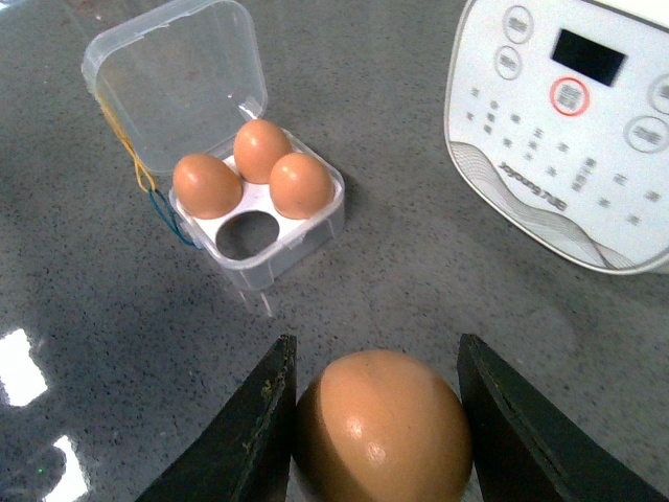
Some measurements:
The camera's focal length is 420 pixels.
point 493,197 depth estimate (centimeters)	26.5
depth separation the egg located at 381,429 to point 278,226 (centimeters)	21.7
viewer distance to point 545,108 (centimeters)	19.6
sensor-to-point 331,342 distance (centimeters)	25.4
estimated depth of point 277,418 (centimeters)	7.6
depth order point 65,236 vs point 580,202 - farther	point 65,236
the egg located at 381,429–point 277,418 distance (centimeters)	1.9
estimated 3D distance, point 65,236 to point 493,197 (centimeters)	32.0
